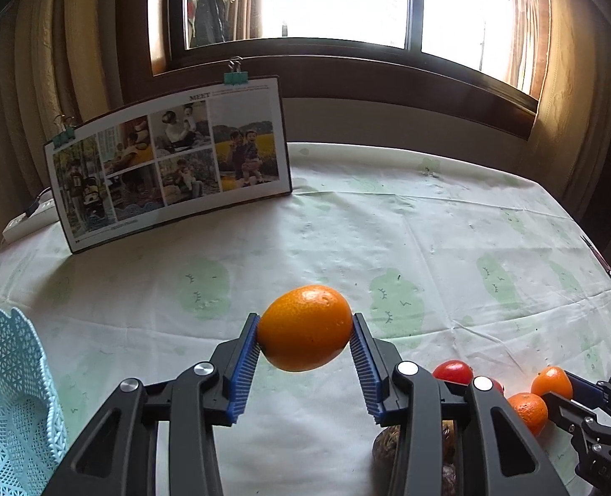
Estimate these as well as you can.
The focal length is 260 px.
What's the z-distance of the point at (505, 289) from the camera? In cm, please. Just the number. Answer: 19.8
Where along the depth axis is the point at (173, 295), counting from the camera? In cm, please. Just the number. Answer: 19.1
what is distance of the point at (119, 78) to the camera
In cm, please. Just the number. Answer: 46.2
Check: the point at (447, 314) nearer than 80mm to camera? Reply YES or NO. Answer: NO.
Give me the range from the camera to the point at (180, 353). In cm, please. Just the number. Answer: 15.4
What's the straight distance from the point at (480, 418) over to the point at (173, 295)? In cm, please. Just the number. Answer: 21.4
